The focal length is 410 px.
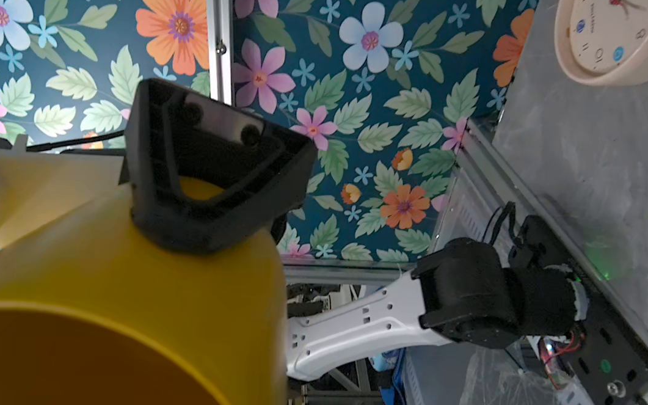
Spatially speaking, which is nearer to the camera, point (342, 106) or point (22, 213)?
point (22, 213)

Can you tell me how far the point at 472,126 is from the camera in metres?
0.664

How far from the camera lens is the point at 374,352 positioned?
0.440m

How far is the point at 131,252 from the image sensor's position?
0.079 metres

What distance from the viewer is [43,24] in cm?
54.9

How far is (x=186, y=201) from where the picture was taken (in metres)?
0.095

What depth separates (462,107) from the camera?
66.1cm

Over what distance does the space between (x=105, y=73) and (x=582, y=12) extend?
585 millimetres

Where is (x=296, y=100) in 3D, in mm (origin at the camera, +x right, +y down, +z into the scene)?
(-43, -146, 638)

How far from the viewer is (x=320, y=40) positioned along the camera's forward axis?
0.594 meters

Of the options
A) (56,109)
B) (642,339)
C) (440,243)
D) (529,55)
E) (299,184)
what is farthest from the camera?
(440,243)

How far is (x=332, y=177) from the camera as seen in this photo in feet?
2.335

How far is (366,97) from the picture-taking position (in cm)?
64.3

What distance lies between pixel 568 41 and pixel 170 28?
1.561ft

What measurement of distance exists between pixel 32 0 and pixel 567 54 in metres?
0.640

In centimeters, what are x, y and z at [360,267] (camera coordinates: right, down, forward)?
(7.1, 12.1, 81.1)

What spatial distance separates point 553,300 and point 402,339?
0.467 ft

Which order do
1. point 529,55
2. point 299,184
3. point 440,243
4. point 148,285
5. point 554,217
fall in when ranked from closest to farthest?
point 148,285 → point 299,184 → point 554,217 → point 529,55 → point 440,243

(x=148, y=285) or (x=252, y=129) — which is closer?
(x=148, y=285)

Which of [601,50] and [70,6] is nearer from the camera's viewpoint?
[601,50]

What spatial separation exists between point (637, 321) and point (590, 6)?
260 mm

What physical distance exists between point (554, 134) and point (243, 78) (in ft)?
1.339

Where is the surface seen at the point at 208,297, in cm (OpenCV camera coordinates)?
(-2.3, 1.8, 7.9)
